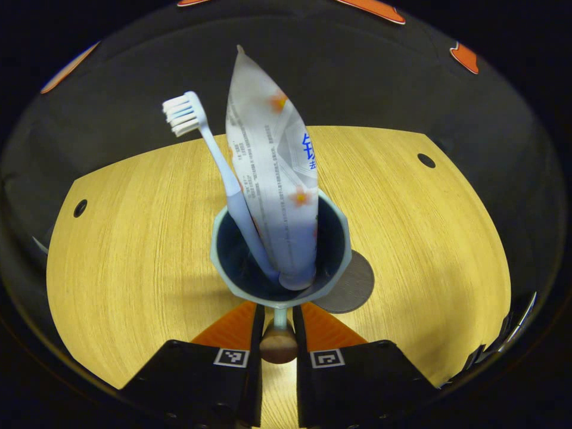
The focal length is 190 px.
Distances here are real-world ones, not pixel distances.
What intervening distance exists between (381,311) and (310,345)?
6.77 inches

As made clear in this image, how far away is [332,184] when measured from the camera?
0.962ft

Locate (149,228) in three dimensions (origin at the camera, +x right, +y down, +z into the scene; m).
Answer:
(-0.207, 0.023, 0.237)

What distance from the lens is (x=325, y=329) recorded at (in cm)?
8.6

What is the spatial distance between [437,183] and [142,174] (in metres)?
0.62

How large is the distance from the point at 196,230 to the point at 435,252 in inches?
14.53

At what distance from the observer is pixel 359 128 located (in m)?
0.40

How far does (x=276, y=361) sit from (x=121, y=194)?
397mm

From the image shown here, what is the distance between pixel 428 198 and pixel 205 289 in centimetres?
41.3

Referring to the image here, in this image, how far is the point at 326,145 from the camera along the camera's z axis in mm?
346

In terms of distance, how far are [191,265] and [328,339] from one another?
199mm

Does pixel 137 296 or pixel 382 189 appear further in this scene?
pixel 382 189

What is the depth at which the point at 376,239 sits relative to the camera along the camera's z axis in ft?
0.80

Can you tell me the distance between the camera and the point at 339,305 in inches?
7.26

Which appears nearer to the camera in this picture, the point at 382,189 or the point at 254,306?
the point at 254,306

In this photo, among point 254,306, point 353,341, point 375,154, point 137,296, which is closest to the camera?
point 353,341

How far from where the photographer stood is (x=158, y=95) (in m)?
0.21

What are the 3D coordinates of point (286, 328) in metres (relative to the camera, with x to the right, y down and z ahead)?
(0.001, 0.075, 0.094)

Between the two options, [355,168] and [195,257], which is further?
[355,168]

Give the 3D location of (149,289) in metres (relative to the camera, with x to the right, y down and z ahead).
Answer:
(-0.180, 0.113, 0.187)

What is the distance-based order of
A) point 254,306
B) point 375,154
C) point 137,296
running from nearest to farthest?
point 254,306, point 137,296, point 375,154

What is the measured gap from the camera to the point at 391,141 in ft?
1.25

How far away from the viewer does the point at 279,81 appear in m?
0.26
